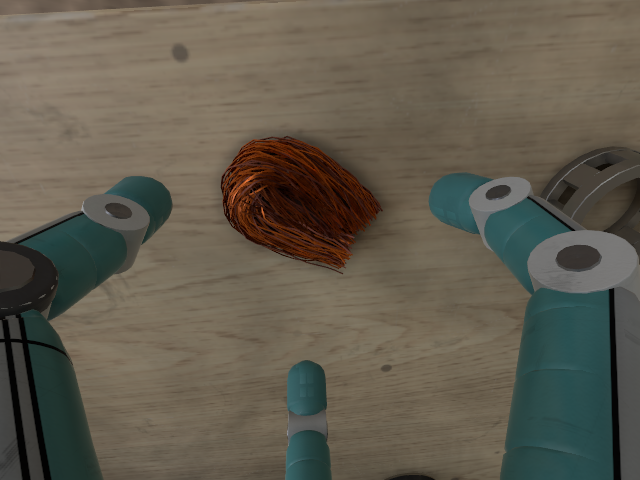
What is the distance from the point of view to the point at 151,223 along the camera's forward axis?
4.04 inches

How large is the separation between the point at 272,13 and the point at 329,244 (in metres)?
0.114

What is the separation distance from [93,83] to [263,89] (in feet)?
0.261

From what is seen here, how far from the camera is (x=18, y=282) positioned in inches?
2.41

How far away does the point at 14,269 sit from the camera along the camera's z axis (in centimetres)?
6.3

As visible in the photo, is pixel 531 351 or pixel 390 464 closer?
pixel 531 351

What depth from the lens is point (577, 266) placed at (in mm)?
66

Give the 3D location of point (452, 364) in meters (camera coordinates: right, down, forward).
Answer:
(0.108, 0.101, 0.279)

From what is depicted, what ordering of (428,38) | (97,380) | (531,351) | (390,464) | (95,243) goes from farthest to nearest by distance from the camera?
(390,464), (97,380), (428,38), (95,243), (531,351)

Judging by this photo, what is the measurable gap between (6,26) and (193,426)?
0.982 feet

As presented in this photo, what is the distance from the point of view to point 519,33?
162mm

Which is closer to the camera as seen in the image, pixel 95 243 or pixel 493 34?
pixel 95 243

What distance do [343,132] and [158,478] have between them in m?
0.376

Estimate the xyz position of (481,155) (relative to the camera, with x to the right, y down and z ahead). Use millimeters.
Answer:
(90, -47, 191)

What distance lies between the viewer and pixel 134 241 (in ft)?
0.305

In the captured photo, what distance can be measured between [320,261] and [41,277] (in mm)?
147

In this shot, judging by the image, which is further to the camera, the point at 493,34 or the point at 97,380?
the point at 97,380

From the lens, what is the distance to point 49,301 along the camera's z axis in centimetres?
6.5

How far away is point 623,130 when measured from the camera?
18.8 cm

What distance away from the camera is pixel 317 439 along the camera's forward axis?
13.8 cm

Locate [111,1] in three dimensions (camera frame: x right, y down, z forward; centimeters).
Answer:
(-52.8, -60.4, 86.9)

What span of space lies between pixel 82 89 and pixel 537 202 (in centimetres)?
19.5

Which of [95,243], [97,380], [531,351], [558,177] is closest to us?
[531,351]
